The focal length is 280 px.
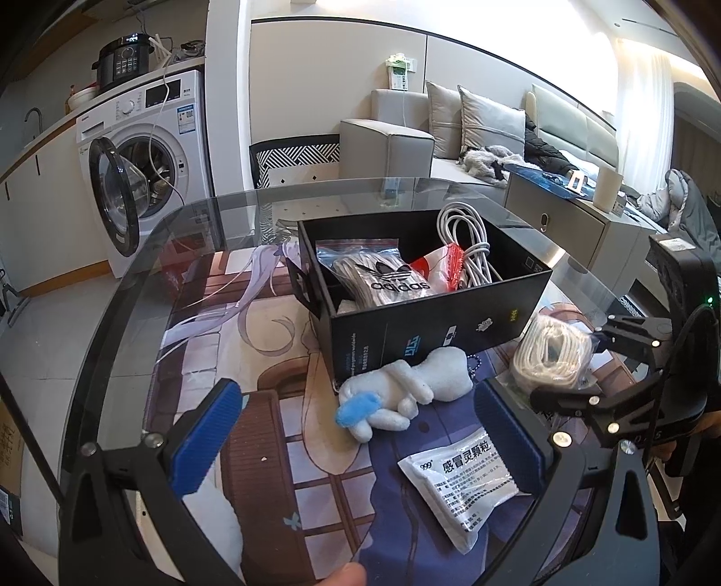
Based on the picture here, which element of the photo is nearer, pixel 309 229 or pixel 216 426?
pixel 216 426

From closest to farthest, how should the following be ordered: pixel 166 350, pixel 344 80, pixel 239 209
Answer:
pixel 166 350 < pixel 239 209 < pixel 344 80

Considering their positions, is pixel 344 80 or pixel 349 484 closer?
pixel 349 484

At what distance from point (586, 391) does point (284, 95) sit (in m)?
1.690

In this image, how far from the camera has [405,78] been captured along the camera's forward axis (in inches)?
47.77

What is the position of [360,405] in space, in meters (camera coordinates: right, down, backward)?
(0.001, 0.058, -0.144)

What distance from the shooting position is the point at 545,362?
163mm

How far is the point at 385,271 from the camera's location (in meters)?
0.204

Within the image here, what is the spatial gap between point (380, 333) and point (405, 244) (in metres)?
0.137

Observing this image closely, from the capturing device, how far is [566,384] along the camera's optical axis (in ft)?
0.475

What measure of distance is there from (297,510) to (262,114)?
66.15 inches

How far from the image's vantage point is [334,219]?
226 millimetres

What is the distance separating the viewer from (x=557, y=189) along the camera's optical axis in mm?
618

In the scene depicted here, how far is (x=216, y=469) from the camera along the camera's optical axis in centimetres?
13.0

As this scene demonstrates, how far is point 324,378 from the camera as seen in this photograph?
0.191 metres

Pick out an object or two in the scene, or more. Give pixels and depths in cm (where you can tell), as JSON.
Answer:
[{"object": "white sachet", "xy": [460, 473], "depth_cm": 12.9}, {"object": "sofa", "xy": [387, 143], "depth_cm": 83.5}, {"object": "white plush toy", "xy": [401, 392], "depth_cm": 15.3}, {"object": "glass table", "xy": [135, 293]}, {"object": "black box", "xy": [428, 316], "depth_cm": 15.6}, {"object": "washing machine", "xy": [144, 149], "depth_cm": 70.7}]

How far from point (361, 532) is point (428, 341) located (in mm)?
125

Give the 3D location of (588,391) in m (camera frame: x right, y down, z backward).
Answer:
(0.148, 0.059, -0.126)
